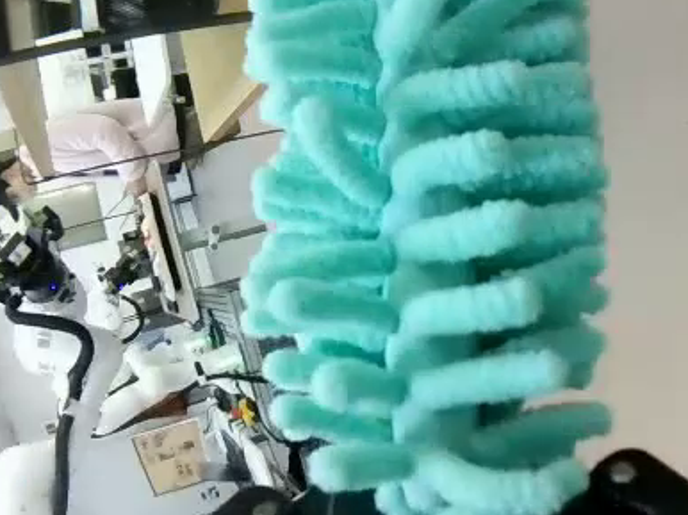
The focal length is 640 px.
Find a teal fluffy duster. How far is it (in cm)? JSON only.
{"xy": [428, 262], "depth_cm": 10.7}
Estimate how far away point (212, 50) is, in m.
0.551
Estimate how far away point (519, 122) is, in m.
0.111
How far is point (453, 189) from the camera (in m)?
0.107
